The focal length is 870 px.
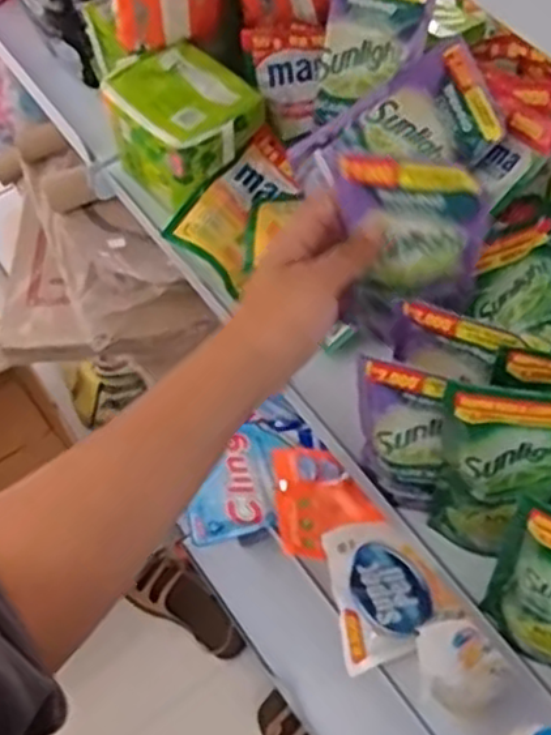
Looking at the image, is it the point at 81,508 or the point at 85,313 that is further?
the point at 85,313

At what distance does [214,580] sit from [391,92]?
0.90m

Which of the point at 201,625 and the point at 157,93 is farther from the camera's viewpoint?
the point at 201,625

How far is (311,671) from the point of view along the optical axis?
130.6 cm

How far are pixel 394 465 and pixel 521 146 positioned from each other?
0.26m

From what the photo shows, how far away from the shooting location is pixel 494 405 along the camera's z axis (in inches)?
17.47

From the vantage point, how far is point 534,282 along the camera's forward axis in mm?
616

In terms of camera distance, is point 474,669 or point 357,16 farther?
point 474,669

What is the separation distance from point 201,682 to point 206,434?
1.02 meters

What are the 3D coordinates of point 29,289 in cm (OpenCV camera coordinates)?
(-30.0, -9.5, 106.3)

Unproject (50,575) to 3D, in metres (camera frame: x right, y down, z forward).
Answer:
(-0.110, 0.102, 0.425)

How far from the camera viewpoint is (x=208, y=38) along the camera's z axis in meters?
0.70

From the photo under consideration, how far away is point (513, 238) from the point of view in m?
0.64

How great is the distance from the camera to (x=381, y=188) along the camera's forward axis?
474 mm

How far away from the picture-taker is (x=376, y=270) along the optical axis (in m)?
0.52

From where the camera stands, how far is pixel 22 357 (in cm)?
103.2

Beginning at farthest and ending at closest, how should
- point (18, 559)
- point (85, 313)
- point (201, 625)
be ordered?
point (201, 625), point (85, 313), point (18, 559)

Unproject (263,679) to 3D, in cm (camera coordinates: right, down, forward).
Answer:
(-1.9, 48.0, 133.3)

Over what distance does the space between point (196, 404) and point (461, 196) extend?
0.18m

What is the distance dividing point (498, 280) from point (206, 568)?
0.85 metres

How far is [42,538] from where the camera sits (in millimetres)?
419

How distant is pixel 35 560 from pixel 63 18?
0.51 metres

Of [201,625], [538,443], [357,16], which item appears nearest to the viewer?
[538,443]
